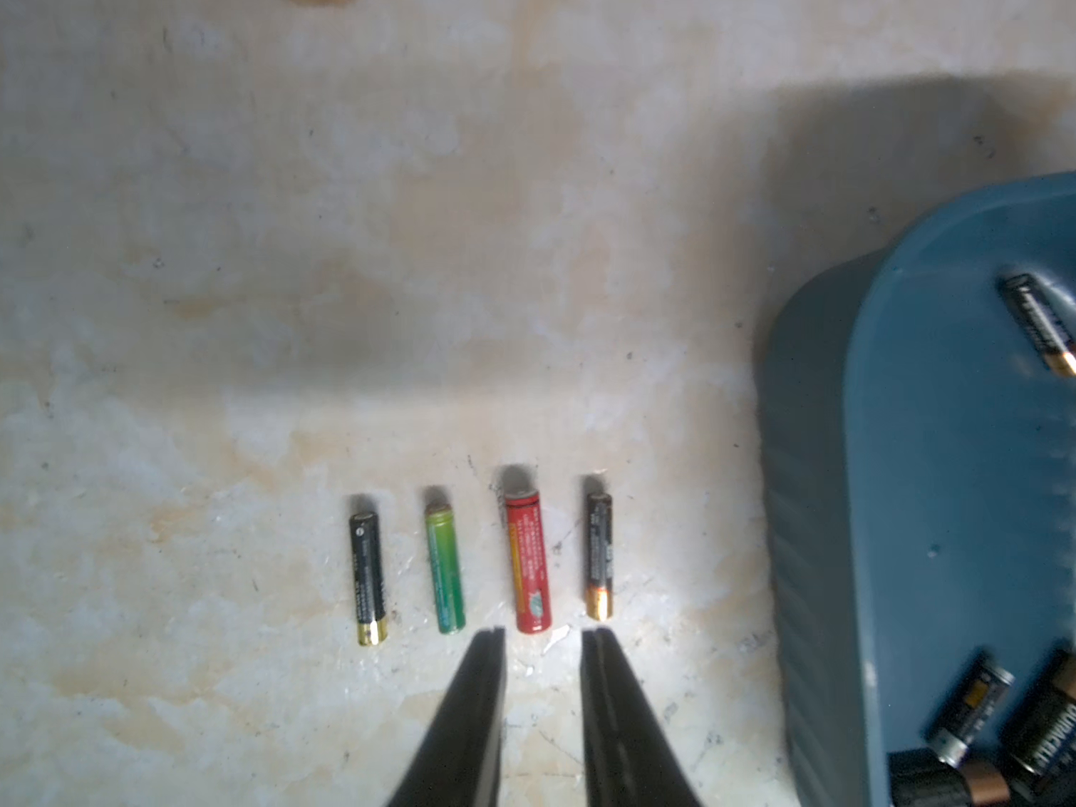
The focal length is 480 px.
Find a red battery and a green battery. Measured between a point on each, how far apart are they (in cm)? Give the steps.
Red battery: at (523, 505), depth ≈ 16.9 cm
Green battery: at (442, 537), depth ≈ 17.1 cm
Offset in the image plane ≈ 3.1 cm
Depth offset = 17.1 - 16.9 = 0.2 cm
Straight-line distance = √(offset in the image plane² + depth offset²) = √(3.1² + 0.2²) = 3.1 cm
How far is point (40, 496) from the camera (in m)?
0.17
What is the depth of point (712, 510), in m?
0.19
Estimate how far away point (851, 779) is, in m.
0.13
